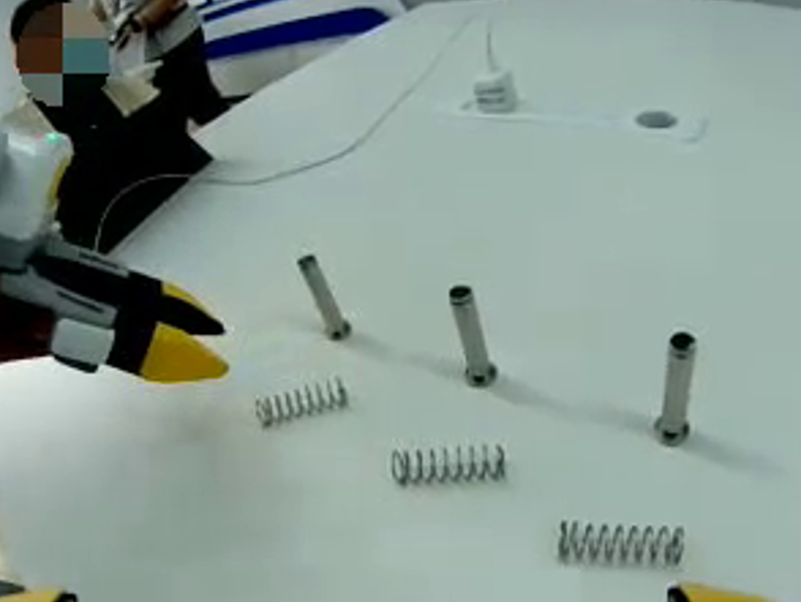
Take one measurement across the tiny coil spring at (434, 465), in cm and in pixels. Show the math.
Real size ≈ 5.2 cm
Endpoints: (393, 467), (505, 462)
Apparent size = sqrt((505 - 393)^2 + (467 - 462)^2) = 112 px
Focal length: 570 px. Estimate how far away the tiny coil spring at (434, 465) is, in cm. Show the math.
Depth = focal length * real size / apparent size = 570 * 5.2 / 112 = 26.5 cm
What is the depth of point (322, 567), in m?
0.239
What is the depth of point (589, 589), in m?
0.195
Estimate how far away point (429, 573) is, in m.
0.223
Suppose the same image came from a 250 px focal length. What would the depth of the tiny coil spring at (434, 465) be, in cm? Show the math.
Depth = focal length * real size / apparent size = 250 * 5.2 / 112 = 11.6 cm
